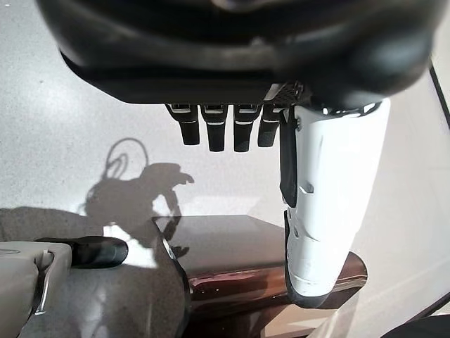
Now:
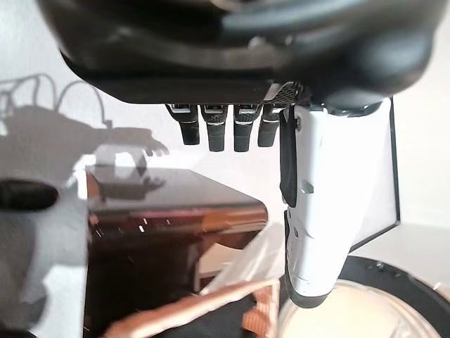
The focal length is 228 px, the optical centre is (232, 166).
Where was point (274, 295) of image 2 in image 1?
out of view
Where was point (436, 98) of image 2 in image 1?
out of view
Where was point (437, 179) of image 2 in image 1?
out of view
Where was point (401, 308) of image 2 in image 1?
out of view
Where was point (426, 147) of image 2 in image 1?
out of view
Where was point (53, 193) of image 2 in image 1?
[125, 246]
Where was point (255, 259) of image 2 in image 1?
[329, 319]
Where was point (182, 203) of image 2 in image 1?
[270, 256]
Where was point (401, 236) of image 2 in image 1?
out of view
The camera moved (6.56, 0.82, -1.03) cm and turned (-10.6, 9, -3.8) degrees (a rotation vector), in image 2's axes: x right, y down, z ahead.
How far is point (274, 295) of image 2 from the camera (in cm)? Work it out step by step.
Match in image 1: out of view, so can't triangulate
Depth ≈ 32.7 cm
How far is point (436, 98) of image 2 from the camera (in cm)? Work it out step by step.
Match in image 1: out of view, so can't triangulate
Depth ≈ 117.3 cm
